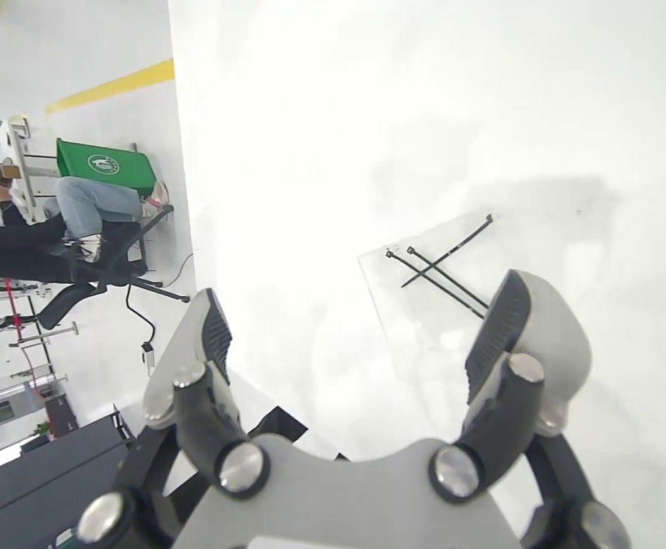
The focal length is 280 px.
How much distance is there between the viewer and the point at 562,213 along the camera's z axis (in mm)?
144

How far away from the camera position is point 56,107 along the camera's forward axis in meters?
3.136

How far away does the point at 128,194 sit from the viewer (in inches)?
75.30

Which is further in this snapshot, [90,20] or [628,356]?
[90,20]

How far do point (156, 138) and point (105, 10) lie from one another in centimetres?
102.1

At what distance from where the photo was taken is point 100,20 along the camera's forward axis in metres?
2.117

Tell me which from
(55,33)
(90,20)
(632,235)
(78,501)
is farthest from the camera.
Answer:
(78,501)

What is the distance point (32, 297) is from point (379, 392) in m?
7.223

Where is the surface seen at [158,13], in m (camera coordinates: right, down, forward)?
(-0.976, -1.474, 1.627)

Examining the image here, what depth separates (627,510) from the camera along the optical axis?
0.151 metres

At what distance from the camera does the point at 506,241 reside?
0.165 m

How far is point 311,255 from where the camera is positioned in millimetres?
283

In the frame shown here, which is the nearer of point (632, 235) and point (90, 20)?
point (632, 235)

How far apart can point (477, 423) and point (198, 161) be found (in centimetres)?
43.6

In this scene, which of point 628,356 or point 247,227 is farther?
point 247,227

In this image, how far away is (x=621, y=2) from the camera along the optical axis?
114mm

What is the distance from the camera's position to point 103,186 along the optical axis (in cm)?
179.1

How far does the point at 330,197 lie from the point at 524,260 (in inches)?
6.31

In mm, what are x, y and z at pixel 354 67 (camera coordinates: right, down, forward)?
(17, -158, 210)

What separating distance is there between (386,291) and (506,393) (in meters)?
0.167

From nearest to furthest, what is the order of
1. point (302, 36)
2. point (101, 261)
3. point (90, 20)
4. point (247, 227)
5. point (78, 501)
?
point (302, 36), point (247, 227), point (101, 261), point (90, 20), point (78, 501)

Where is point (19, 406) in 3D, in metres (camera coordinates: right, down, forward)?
(-4.819, 2.040, 4.702)
